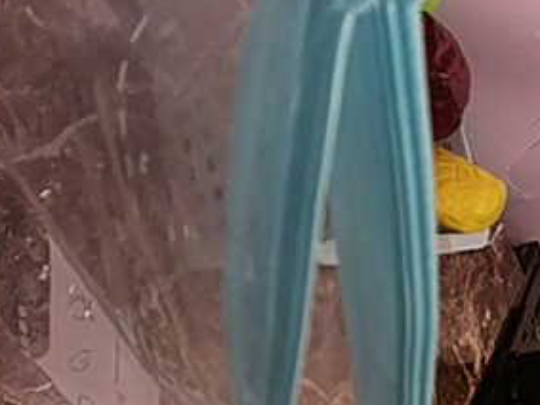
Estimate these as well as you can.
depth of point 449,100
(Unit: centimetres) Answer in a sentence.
Point 449,100 appears at a camera distance of 38.0 centimetres.
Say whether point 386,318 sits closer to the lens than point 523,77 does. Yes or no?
yes
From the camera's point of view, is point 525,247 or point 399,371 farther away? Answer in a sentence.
Of the pair point 399,371 and point 525,247, the one farther out is point 525,247.
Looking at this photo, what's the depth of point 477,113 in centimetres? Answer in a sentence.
Looking through the camera, point 477,113 is about 70.8 centimetres away.
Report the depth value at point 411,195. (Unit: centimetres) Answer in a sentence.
The camera's distance to point 411,195 comes out to 6.0 centimetres.
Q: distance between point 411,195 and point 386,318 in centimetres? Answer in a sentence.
From point 411,195 to point 386,318 it is 1.2 centimetres.
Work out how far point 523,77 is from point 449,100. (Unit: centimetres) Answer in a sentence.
Point 523,77 and point 449,100 sit about 33.6 centimetres from each other.
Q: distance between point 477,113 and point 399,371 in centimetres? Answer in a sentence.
A straight line from point 477,113 to point 399,371 would be 69.1 centimetres long.
